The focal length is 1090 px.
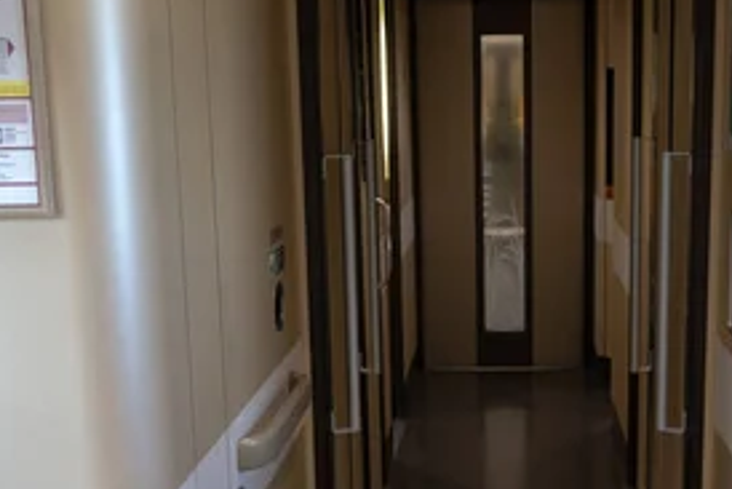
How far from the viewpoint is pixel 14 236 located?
1827 mm

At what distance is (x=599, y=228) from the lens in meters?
6.37

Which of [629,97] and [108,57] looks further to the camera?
[629,97]

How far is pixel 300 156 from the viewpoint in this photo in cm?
299

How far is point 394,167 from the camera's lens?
18.5ft

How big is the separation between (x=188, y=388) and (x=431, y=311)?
488 cm

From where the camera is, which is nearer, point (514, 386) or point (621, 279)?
point (621, 279)

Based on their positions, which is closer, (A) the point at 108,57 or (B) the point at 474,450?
(A) the point at 108,57

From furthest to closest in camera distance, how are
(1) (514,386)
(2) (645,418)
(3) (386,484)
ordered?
(1) (514,386), (3) (386,484), (2) (645,418)

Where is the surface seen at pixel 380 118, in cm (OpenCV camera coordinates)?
(7, -57, 500)

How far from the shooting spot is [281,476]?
283cm

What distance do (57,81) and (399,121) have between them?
167 inches

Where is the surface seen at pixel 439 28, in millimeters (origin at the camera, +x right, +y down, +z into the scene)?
(450, -1299, 6598)

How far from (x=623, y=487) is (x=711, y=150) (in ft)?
7.78

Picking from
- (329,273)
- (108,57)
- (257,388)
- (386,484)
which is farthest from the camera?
(386,484)

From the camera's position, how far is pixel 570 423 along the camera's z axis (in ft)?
18.7

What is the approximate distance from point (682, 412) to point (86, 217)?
1.84 metres

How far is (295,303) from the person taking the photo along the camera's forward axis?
299 cm

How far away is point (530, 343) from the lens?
6.77 meters

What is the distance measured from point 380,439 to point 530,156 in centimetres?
257

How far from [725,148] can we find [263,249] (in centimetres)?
123

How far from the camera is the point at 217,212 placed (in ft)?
7.50

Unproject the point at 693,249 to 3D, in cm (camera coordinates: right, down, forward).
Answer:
(88, 1, 287)
